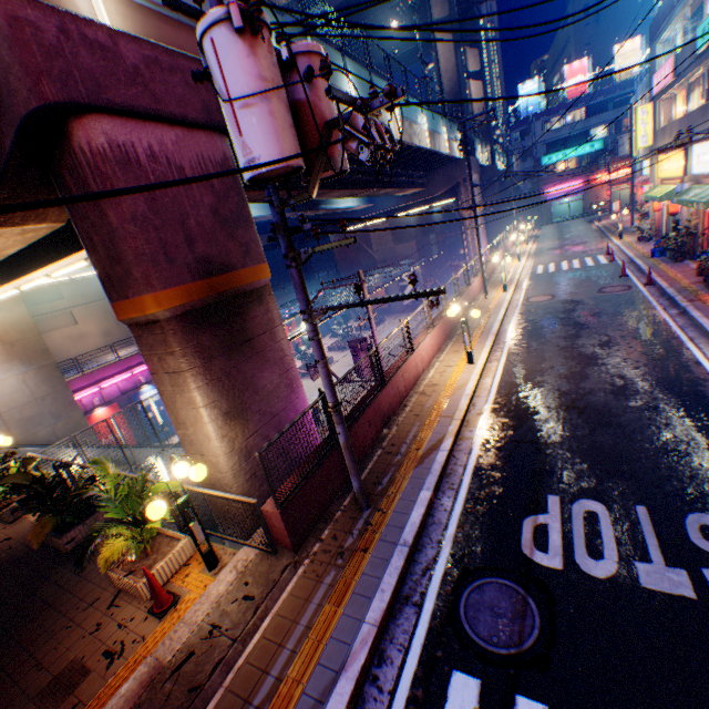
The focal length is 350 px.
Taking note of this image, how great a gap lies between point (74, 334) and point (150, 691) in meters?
47.1

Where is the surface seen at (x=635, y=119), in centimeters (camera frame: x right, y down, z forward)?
(1822, -1527, 2300)

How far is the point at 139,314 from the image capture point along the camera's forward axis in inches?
256

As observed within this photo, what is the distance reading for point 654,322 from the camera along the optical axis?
41.4 ft

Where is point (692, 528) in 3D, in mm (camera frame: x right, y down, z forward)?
(5165, 2663, 5410)

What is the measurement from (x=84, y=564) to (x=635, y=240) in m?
34.3

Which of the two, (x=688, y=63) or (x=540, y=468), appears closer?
(x=540, y=468)

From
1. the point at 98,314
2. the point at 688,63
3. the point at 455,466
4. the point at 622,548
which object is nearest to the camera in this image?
the point at 622,548

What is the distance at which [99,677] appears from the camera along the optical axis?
201 inches

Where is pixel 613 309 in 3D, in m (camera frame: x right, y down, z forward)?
(10.80, -1.87, 14.80)

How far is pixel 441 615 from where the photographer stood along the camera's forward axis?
5137 mm

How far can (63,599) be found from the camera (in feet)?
21.9

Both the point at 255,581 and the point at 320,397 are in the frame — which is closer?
the point at 255,581

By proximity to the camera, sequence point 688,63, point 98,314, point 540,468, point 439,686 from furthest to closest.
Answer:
point 98,314 > point 688,63 > point 540,468 > point 439,686

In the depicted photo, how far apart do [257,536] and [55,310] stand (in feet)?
151

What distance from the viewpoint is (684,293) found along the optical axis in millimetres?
14016

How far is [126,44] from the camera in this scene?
19.4 ft

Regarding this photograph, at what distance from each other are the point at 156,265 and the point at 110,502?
437 centimetres

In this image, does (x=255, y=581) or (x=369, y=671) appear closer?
(x=369, y=671)

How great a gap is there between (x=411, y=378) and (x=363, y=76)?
13.4 meters

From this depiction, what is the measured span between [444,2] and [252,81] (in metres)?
34.8

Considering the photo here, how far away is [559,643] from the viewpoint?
4.48 metres

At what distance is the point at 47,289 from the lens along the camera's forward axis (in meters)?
39.7
